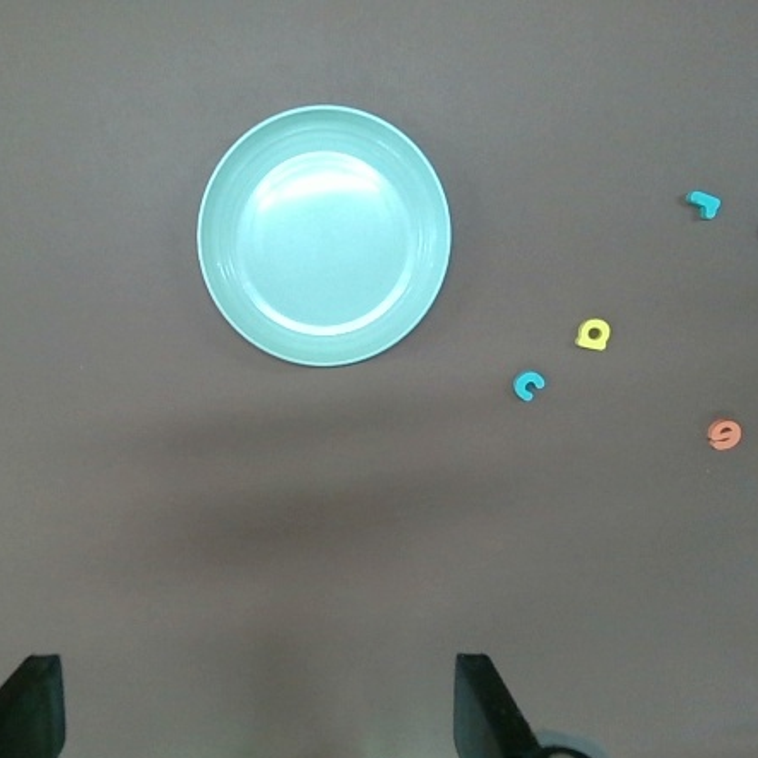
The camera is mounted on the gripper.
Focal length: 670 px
Question: Compute the distance along the gripper's forward axis from the finger tips to the plate seen at x=325, y=213. Roughly is fine. Use a full sentence.
Answer: The plate seen at x=325, y=213 lies ahead of the gripper tips, along the gripper axis, by 38 centimetres.

Question: image from the wrist: is it up or down to get on the plate seen at x=325, y=213
Use a full sentence.
Answer: Per the wrist feed, pointing the jaws at the plate seen at x=325, y=213 needs a move up.

Question: What side-to-side motion aligns the claw with the plate seen at x=325, y=213? Roughly is fine. Use a full sentence.
Answer: The horizontal offset in the image from the tool tip to the plate seen at x=325, y=213 is 3 centimetres right.

